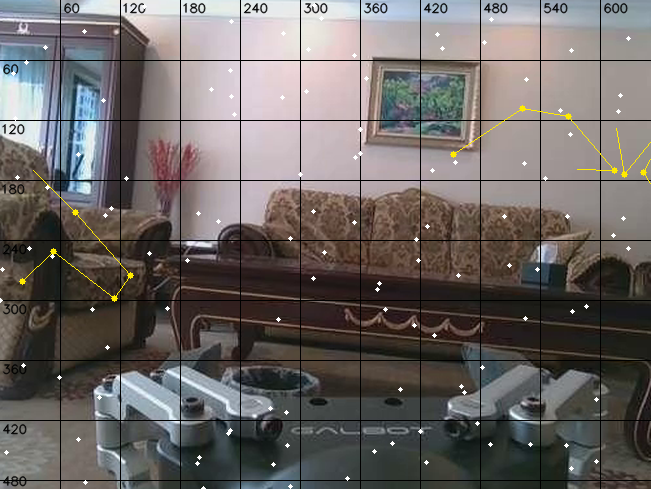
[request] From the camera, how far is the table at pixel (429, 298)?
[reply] Around 5.5ft
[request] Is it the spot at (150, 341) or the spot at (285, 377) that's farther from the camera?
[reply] The spot at (150, 341)
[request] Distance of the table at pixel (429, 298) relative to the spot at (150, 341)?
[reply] Around 5.3ft
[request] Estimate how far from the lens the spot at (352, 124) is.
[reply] Around 12.4ft
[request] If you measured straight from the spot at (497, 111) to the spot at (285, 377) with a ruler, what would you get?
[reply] Around 9.8ft
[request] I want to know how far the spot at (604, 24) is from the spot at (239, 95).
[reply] Around 8.9ft
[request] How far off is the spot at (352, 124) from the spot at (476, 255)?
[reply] Around 4.3ft
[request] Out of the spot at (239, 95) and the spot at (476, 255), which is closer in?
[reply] The spot at (476, 255)
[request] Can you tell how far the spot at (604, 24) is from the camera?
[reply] Around 11.8ft
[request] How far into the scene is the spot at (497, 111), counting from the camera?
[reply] Around 12.1ft
